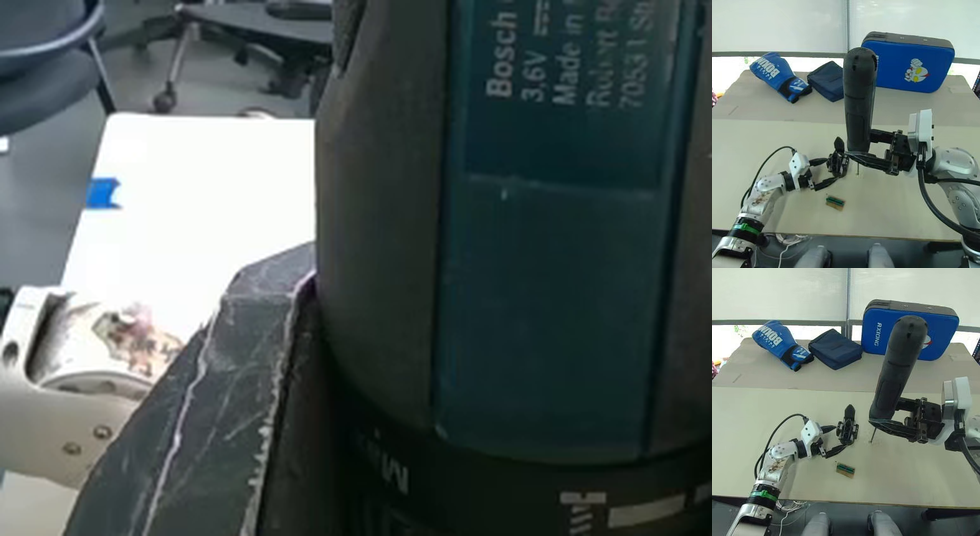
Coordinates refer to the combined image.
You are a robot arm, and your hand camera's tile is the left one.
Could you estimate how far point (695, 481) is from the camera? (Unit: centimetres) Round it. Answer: 7
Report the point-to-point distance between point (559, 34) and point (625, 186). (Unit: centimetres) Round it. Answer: 1
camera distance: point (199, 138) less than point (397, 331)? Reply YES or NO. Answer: NO
